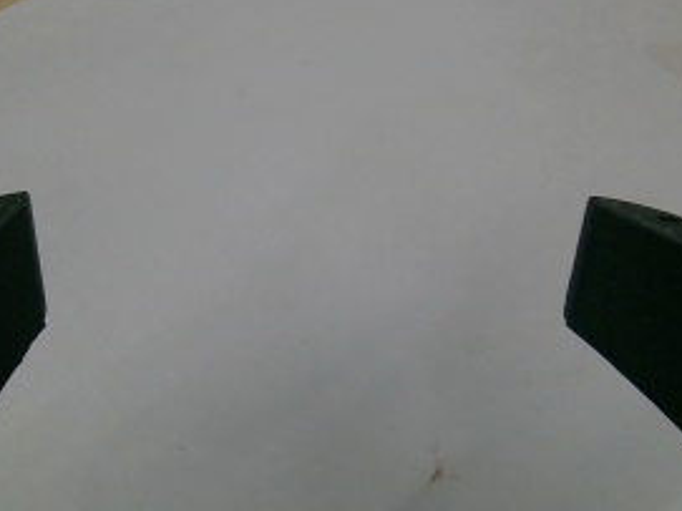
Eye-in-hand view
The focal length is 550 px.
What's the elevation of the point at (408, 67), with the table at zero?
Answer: 0mm
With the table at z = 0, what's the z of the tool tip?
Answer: 81mm
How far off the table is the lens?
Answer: 169mm
